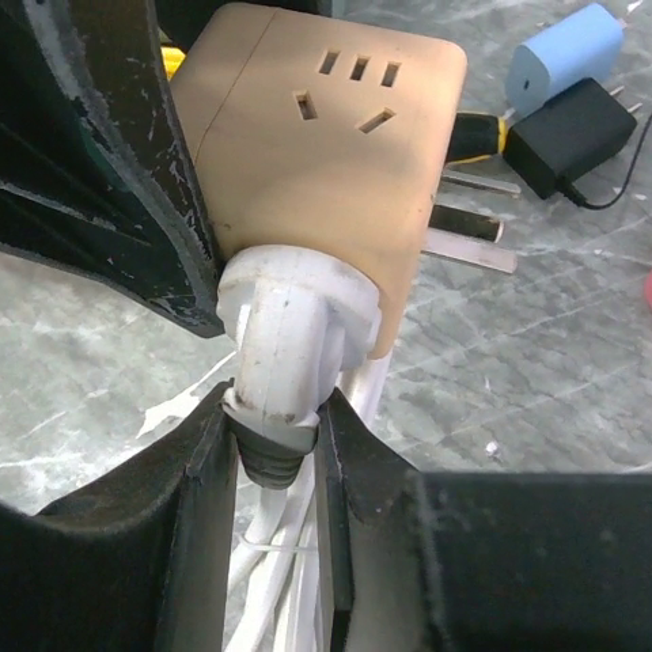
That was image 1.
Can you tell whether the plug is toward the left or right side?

right

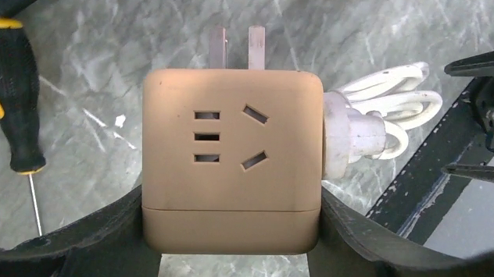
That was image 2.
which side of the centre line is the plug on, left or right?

right

